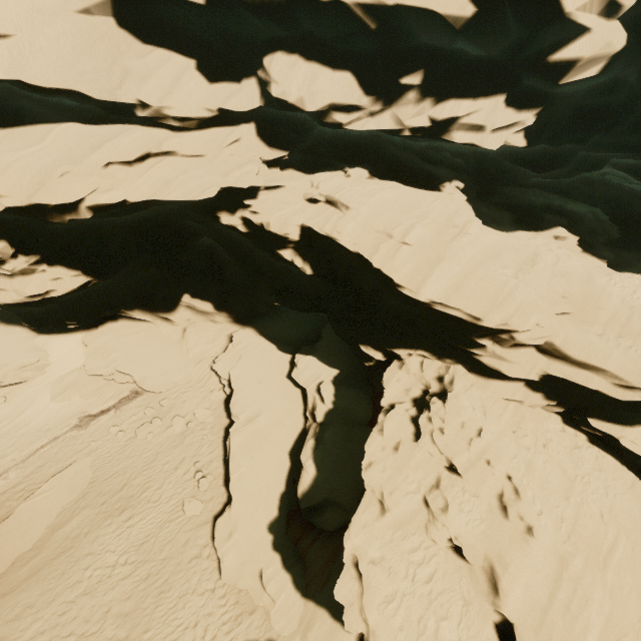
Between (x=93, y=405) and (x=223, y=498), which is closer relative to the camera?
(x=223, y=498)

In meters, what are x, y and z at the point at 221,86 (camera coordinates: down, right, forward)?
(-7.55, -3.18, 10.34)

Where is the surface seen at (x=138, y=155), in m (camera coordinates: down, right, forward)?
(-5.22, -5.76, 10.16)

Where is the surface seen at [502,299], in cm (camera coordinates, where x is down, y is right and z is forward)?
(-64, 569, 1002)

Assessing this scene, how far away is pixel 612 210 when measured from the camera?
1549 centimetres

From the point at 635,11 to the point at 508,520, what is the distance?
47.2ft

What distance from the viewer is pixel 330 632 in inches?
384

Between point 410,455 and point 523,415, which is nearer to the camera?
point 410,455

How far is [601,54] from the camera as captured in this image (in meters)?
8.55

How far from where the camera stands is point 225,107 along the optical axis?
10383mm

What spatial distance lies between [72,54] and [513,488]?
692 inches

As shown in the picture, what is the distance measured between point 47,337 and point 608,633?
93.4ft

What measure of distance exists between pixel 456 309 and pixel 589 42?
761 centimetres

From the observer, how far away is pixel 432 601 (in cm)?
772

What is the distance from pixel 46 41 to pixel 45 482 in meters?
17.7

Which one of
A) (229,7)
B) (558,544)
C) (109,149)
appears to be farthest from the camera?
(109,149)

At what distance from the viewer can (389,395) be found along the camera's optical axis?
41.1 ft

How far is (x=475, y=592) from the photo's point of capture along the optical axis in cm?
785

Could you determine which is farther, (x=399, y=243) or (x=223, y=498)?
(x=223, y=498)

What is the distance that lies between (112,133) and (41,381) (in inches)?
670

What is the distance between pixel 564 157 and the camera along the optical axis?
40.8 feet

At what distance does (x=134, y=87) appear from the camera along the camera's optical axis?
9.73 m

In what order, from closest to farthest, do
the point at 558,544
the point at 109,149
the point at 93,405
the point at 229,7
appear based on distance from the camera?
the point at 558,544
the point at 229,7
the point at 109,149
the point at 93,405
